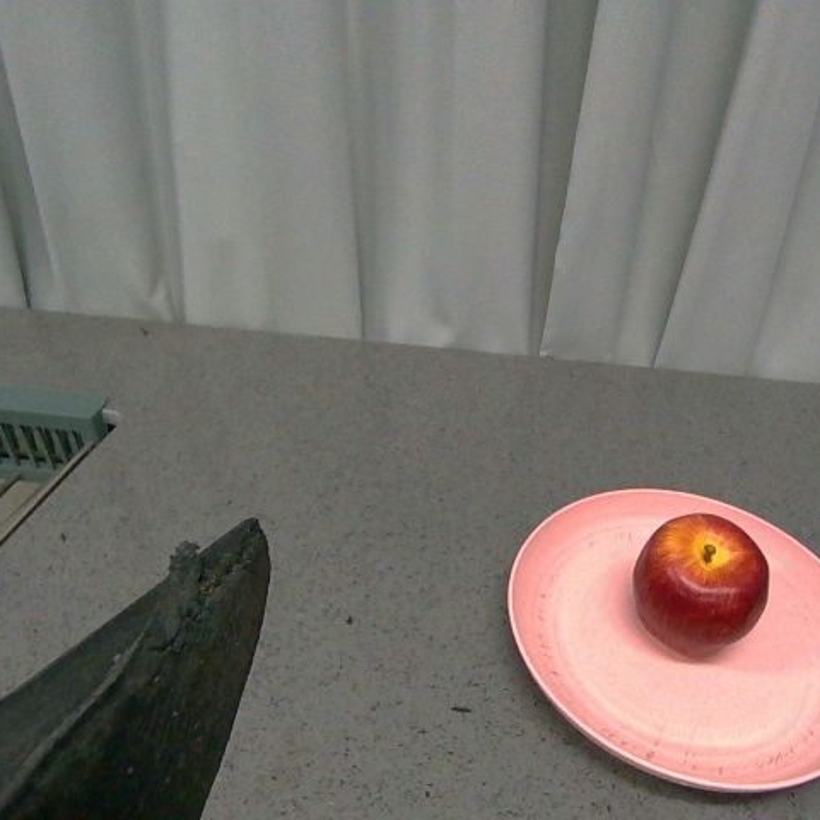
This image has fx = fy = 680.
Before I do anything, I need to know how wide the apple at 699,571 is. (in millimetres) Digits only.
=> 75
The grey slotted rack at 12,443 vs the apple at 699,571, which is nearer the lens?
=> apple
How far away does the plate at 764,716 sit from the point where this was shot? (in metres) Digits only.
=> 0.391
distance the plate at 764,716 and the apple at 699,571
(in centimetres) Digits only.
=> 9.2
